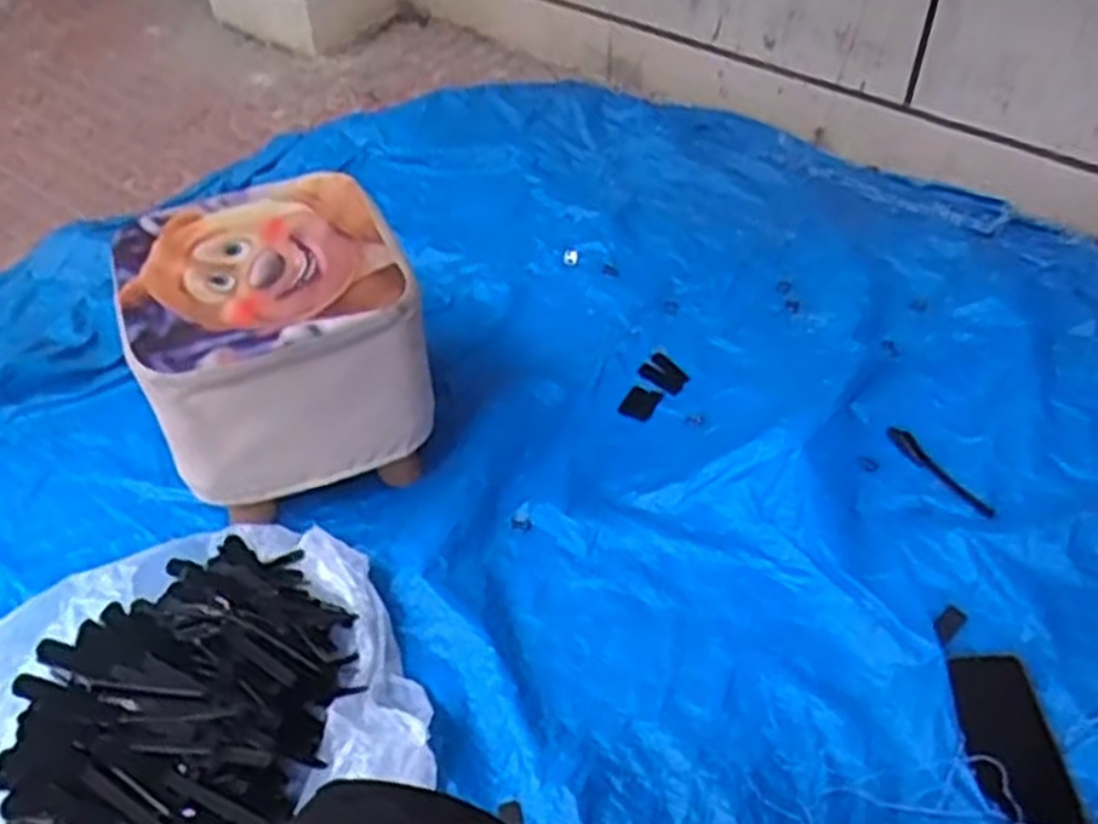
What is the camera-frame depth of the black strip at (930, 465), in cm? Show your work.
Edge pixels: (889, 427), (989, 518)
Physical size across the line of sight ≈ 14.3 cm
Apparent size = √((989 - 889)² + (518 - 427)²) = 135 px
Focal length ≈ 970 px
Depth = focal length × physical size / apparent size = 970 × 14.3 / 135 = 102.7 cm
